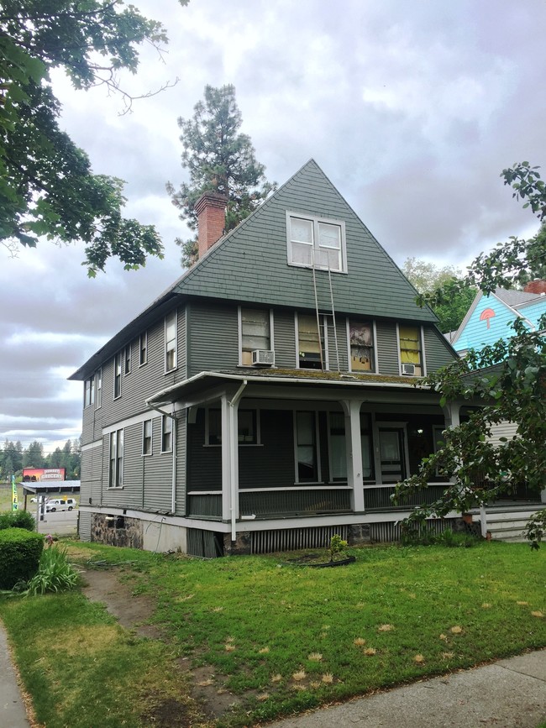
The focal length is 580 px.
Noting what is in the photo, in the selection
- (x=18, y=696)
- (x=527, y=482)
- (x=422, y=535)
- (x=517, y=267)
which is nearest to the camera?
(x=527, y=482)

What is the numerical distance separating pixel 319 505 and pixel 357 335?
6.19 metres

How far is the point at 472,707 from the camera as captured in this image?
188 inches

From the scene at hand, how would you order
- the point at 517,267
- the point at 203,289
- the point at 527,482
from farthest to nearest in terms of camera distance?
the point at 203,289 → the point at 517,267 → the point at 527,482

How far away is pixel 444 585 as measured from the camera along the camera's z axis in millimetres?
8336

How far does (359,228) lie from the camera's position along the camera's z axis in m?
18.7

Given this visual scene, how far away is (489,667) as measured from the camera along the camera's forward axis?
18.5 feet

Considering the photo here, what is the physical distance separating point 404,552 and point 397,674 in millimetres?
6304

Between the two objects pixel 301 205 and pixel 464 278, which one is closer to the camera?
pixel 464 278

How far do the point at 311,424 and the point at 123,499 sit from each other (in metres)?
8.04

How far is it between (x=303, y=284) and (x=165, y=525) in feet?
25.8

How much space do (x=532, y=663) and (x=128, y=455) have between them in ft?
52.5

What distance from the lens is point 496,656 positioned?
19.4ft

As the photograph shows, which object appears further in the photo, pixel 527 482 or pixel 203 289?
pixel 203 289

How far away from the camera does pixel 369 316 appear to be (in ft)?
58.2

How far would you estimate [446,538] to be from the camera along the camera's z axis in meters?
12.3

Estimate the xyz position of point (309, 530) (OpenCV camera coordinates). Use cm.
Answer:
(82, 374, 1296)

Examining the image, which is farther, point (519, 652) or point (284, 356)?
point (284, 356)

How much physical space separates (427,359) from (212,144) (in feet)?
91.2

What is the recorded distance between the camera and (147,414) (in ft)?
58.3

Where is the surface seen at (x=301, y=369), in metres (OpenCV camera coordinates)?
(0.77, 0.16, 15.66)

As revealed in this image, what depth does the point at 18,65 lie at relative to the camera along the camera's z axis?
3994 millimetres

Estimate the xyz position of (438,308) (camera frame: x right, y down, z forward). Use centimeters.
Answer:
(142, -48, 494)
